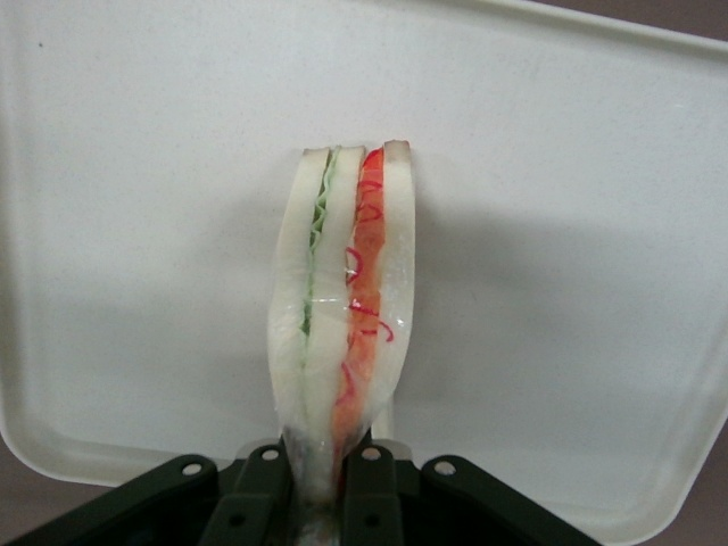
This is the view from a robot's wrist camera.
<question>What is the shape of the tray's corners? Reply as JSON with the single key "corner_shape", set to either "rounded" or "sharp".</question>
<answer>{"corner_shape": "rounded"}</answer>
<question>Give me the direct distance from the surface at (408, 422) to the sandwich located at (340, 307).</question>
<answer>Approximately 5.1 in.</answer>
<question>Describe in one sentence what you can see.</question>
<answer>My black gripper is holding a sandwich in clear wrapping, with green and orange-red fillings between layers of white bread, over a white tray.</answer>
<question>Would the sandwich located at (340, 307) be farther from the viewpoint than the surface at (75, 120)? (yes/no)</question>
<answer>No.</answer>
